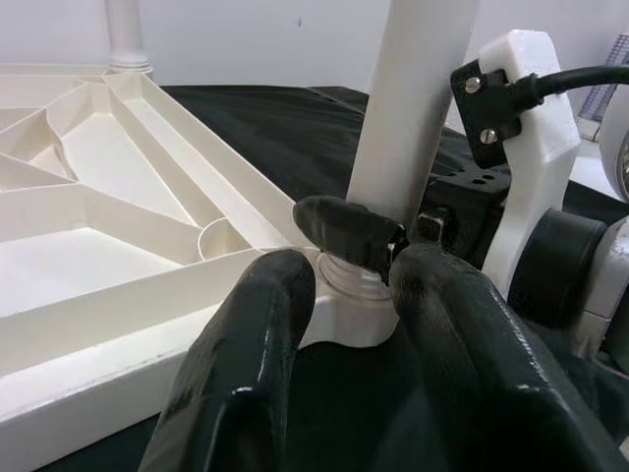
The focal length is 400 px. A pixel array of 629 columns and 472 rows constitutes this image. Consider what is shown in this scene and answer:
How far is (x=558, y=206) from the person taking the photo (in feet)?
0.524

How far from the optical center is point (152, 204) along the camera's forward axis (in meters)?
0.271

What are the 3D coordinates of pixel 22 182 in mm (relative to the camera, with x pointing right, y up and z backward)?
(-184, 34, -249)

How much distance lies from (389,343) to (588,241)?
0.107 meters

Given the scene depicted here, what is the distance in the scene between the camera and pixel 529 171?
13.5 cm

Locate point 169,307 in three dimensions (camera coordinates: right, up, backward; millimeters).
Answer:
(-60, -29, -162)

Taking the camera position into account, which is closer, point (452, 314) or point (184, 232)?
point (452, 314)

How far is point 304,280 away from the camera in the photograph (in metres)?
0.088

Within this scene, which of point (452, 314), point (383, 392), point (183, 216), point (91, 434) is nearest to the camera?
point (452, 314)

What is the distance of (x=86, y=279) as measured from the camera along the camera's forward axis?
20.0cm

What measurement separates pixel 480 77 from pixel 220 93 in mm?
533

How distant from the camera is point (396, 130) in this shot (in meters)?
0.166

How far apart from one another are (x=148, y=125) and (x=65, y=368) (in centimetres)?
28.0

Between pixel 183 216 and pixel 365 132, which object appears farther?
pixel 183 216

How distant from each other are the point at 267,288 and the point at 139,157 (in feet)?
0.983

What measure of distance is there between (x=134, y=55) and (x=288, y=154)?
0.224 meters

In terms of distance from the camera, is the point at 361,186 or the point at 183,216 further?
the point at 183,216

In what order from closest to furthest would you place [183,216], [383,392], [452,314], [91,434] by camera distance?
[452,314] < [91,434] < [383,392] < [183,216]

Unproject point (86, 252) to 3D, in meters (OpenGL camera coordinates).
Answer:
(-0.125, -0.009, -0.218)

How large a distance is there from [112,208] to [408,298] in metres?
0.197

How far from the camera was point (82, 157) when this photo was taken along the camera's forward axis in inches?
12.34

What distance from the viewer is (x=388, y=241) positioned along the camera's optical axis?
157 millimetres

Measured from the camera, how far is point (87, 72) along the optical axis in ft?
1.514
